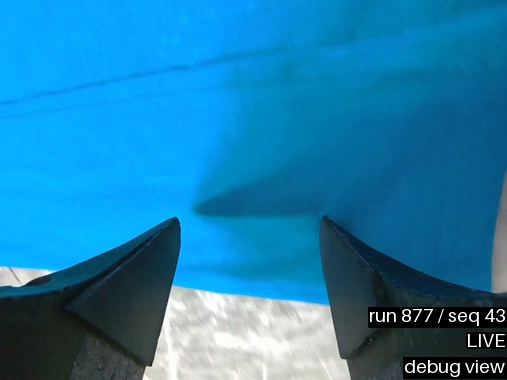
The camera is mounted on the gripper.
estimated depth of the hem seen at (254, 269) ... 6.9 inches
